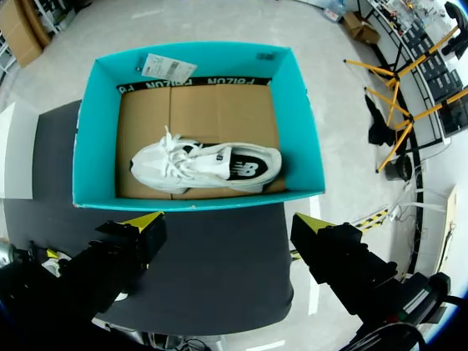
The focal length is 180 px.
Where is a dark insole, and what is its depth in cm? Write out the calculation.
Position in the image: (246, 167)
Edge pixels: (247, 178), (249, 156)
Size in pixels = √((249 − 247)² + (178 − 156)²) = 22 px
Real size ≈ 3.9 cm
Distance from the camera = focal length × real size / size in pixels = 180 × 3.9 / 22 = 31.9 cm
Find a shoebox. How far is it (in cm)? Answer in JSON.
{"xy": [218, 92], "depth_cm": 41.6}
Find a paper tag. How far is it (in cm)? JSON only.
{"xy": [158, 67], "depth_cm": 32.1}
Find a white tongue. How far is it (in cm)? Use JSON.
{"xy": [216, 164], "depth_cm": 27.2}
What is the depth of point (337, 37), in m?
1.673
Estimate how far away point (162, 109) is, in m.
0.392
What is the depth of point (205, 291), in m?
0.321
